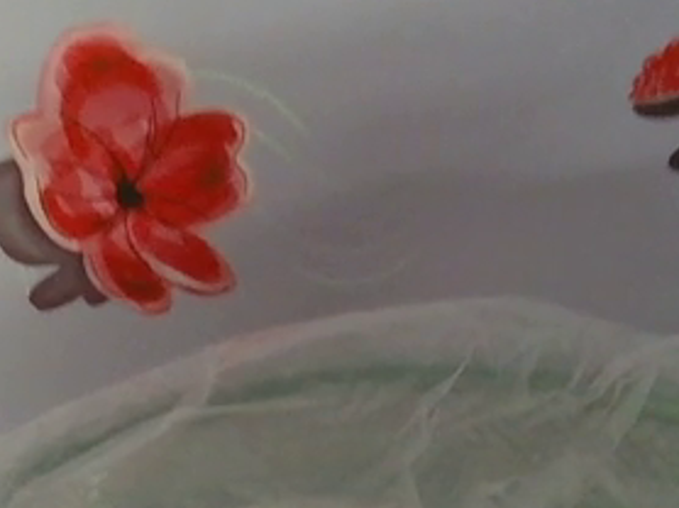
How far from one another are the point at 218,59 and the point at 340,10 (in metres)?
0.036

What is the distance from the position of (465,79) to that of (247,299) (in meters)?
0.112

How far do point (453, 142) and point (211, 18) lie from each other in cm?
9.1

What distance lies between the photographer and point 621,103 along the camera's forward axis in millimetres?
310

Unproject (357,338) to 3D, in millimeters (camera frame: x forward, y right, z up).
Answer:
(193, 3, -17)

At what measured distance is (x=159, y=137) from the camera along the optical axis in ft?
0.931

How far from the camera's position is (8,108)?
0.869 ft

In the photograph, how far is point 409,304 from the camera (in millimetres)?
366

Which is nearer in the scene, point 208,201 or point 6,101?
point 6,101

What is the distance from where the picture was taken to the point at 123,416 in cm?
18.0

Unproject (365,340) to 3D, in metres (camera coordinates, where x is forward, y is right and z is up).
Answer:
(0.193, 0.005, -0.017)

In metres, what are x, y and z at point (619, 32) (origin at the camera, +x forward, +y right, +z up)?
(0.289, 0.078, 0.062)

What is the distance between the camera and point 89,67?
0.260 meters

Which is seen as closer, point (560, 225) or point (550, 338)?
point (550, 338)

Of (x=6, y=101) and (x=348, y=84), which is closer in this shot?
(x=6, y=101)

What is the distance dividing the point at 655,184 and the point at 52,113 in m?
0.202

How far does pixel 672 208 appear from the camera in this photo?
35.4cm

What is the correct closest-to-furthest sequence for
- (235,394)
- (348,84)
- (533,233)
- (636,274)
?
1. (235,394)
2. (348,84)
3. (533,233)
4. (636,274)

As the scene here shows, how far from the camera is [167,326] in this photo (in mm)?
350

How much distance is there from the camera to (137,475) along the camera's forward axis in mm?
173

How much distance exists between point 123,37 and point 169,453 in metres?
0.128

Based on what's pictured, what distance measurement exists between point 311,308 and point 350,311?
0.051 ft

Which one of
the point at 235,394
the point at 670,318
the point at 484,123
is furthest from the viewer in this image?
the point at 670,318
